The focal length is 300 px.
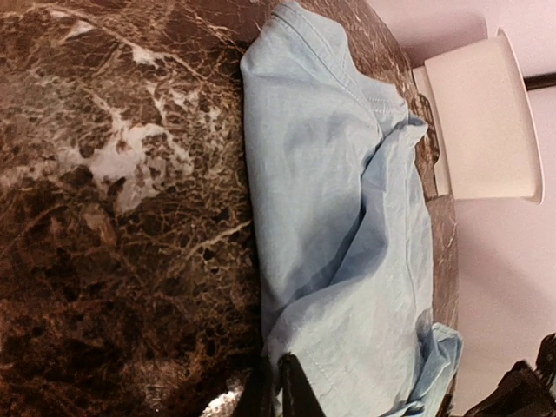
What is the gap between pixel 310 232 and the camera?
121 mm

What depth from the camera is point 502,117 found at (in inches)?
12.65

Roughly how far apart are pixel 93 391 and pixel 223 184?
0.077 m

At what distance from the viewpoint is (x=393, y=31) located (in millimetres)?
396

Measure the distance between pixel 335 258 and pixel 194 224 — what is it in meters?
0.070

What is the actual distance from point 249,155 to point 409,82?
37.7cm

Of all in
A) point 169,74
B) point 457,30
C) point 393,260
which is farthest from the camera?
point 457,30

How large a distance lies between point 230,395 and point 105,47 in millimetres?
122

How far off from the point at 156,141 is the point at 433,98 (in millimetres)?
451

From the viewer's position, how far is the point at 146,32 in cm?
8.1

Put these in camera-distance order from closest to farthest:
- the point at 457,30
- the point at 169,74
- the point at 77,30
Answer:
the point at 77,30 < the point at 169,74 < the point at 457,30

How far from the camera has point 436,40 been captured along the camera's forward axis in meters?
0.408

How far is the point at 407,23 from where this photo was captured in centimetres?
37.3

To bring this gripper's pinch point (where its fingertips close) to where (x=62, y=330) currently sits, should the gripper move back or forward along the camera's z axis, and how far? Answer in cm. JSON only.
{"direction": "back", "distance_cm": 3.6}

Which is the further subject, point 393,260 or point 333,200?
point 393,260

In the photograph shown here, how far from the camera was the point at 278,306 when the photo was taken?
106mm

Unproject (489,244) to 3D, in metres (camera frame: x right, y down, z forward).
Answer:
(0.541, 0.086, 0.596)

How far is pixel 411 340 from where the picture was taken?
20.0 centimetres

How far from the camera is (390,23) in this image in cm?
37.5

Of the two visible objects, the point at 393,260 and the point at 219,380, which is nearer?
the point at 219,380

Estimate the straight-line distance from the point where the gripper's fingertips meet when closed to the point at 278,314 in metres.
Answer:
0.020

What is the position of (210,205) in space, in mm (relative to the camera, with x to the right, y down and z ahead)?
(-20, -1, 96)

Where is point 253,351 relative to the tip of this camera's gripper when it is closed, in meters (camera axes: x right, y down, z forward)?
(-0.009, -0.002, 0.009)

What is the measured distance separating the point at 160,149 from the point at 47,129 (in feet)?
0.113

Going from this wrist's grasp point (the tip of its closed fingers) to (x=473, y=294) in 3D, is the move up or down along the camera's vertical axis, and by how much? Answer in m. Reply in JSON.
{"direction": "down", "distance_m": 0.163}

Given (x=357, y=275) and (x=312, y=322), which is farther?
(x=357, y=275)

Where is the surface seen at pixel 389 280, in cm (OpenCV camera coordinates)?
(7.8, 4.6, 18.2)
